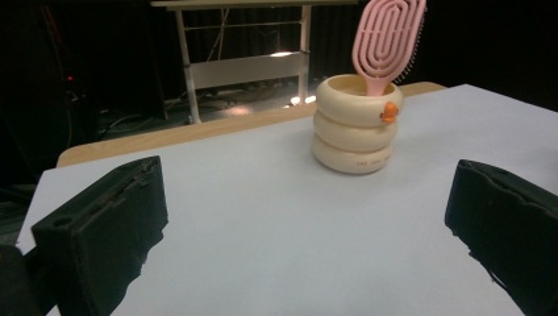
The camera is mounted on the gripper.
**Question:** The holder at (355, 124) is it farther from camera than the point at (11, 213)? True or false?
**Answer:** False.

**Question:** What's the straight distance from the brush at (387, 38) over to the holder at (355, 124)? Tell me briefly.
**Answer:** Looks like 104 mm.

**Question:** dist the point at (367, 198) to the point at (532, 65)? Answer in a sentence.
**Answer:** The distance is about 847 mm.

